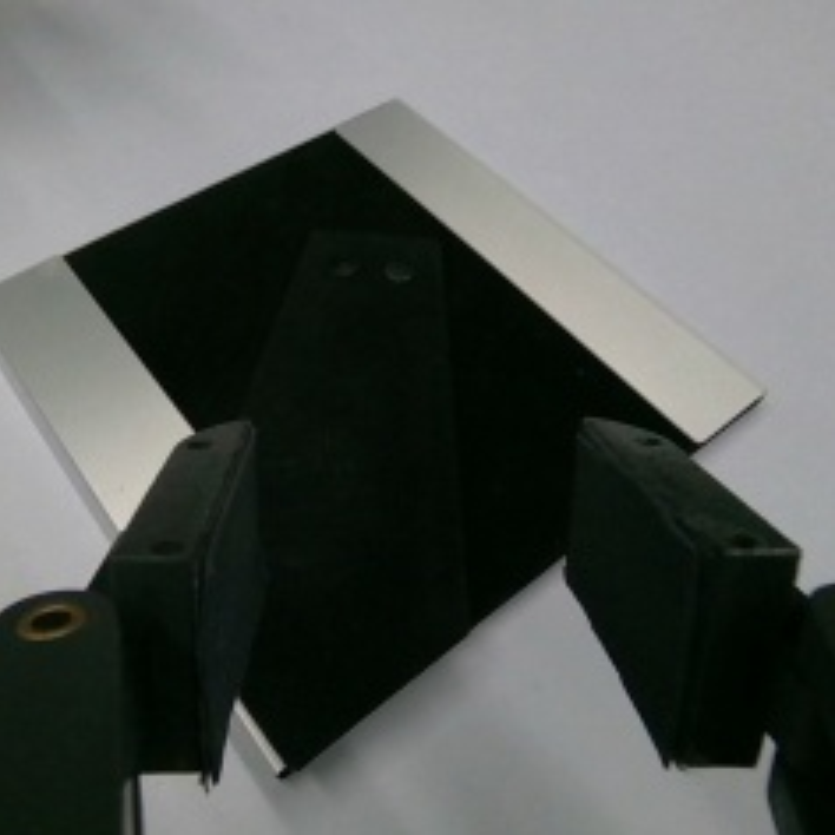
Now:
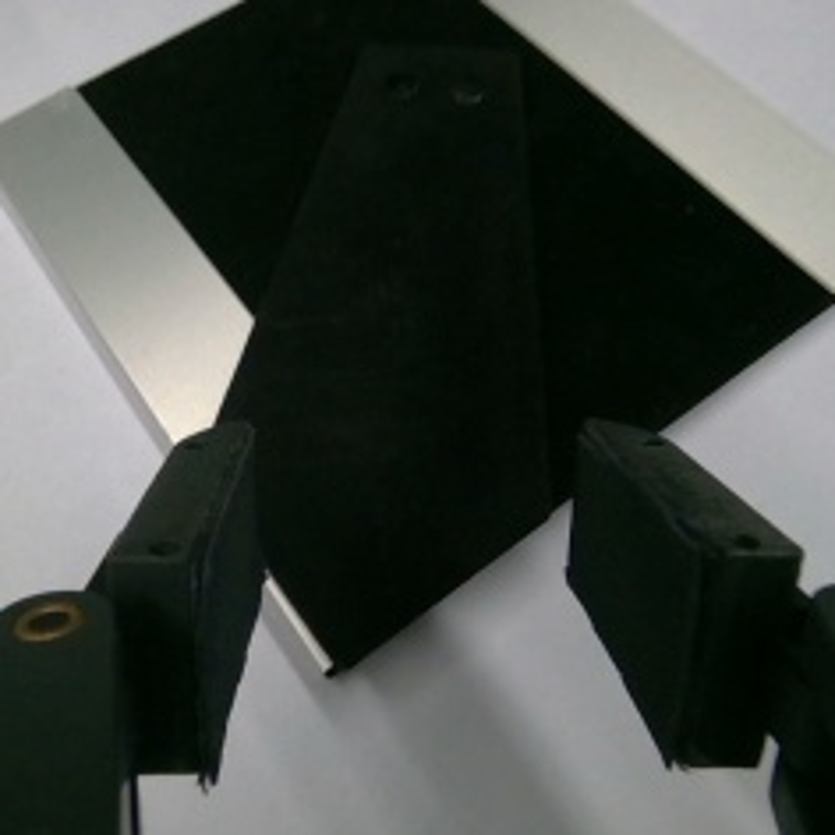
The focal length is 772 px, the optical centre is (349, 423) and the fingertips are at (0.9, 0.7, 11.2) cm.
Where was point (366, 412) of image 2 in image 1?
[313, 543]
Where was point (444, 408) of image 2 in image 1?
[378, 540]
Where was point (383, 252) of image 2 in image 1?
[328, 406]
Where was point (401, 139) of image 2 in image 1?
[343, 310]
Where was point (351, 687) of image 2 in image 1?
[301, 787]
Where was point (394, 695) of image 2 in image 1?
[338, 795]
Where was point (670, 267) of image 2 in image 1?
[564, 419]
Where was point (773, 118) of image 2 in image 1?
[643, 297]
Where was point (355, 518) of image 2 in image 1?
[304, 636]
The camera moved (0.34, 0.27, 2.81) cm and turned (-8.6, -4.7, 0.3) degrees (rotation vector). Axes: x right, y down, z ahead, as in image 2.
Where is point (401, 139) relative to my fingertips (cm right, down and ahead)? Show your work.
In image 1: (343, 310)
Lens distortion: small
With the camera's turn undone = (343, 310) rotated by (8.6, 4.7, -0.3) degrees = (407, 187)
Disparity in y = 187 − 139 = 48 px
Pixels from centre = 187 − 423 = -236 px
Depth = (focal length × move down − pixels from centre × move ahead) ÷ disparity = (772 × 0.27 − (-236) × 2.81) ÷ 48 = (208.44 − (-663.16)) ÷ 48 = 871.6 ÷ 48 = 18.2 cm
Right of the camera = (x − centre x) × depth ÷ focal length = (401 − 349) × 18.2 ÷ 772 = 1.2 cm
Down from the camera = (y − centre y) × depth ÷ focal length = (139 − 423) × 18.2 ÷ 772 = -6.7 cm
From the fingertips = (right, down, depth) − fingertips = (1.2, -6.7, 18.2) − (0.9, 0.7, 11.2) = (0.3, -7.4, 7.0) cm
If I closed now, would that point be between the fingertips? no
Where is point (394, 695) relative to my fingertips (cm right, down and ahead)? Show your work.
In image 1: (338, 795)
Lens distortion: small
With the camera's turn undone = (338, 795) rotated by (8.6, 4.7, -0.3) degrees = (402, 661)
Disparity in y = 661 − 695 = -34 px
Pixels from centre = 661 − 423 = 238 px
Depth = (focal length × move down − pixels from centre × move ahead) ÷ disparity = (772 × 0.27 − 238 × 2.81) ÷ (-34) = (208.44 − 668.78) ÷ (-34) = -460.34 ÷ (-34) = 13.5 cm
Right of the camera = (x − centre x) × depth ÷ focal length = (394 − 349) × 13.5 ÷ 772 = 0.8 cm
Down from the camera = (y − centre y) × depth ÷ focal length = (695 − 423) × 13.5 ÷ 772 = 4.8 cm
From the fingertips = (right, down, depth) − fingertips = (0.8, 4.8, 13.5) − (0.9, 0.7, 11.2) = (-0.1, 4.1, 2.3) cm
If I closed now, would that point be between the fingertips? no
